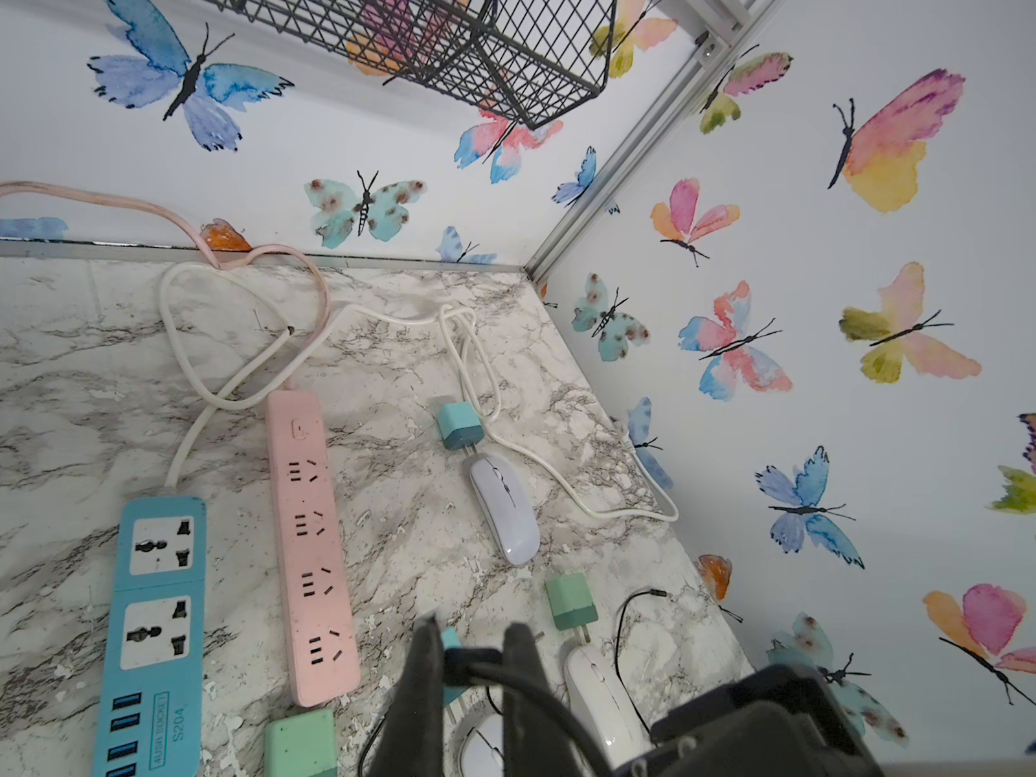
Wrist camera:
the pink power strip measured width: 1.8 inches
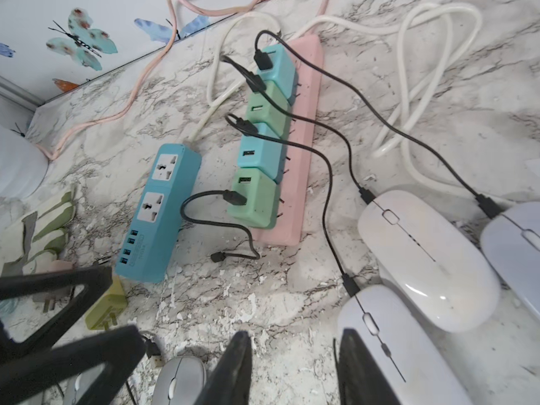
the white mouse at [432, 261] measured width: 2.2 inches
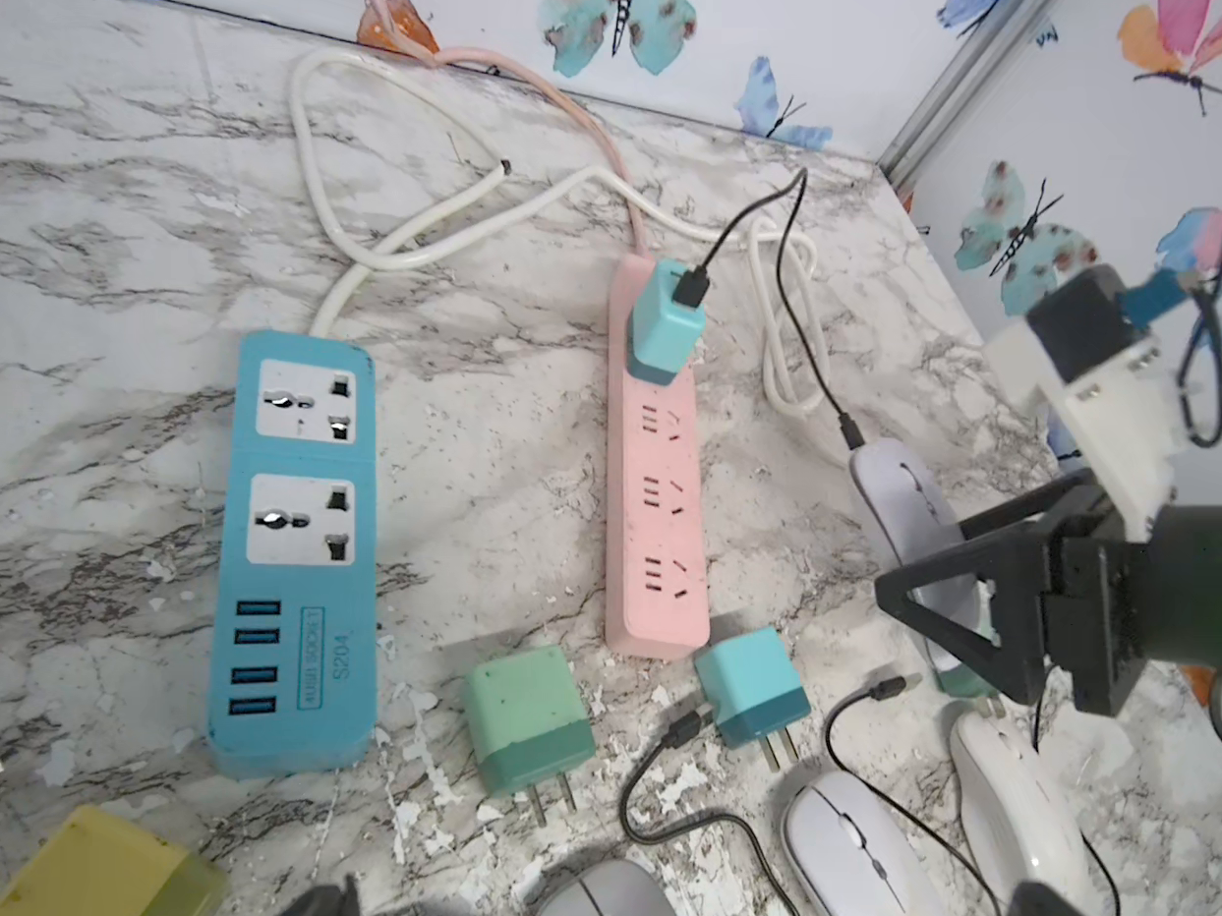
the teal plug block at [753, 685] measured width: 1.7 inches
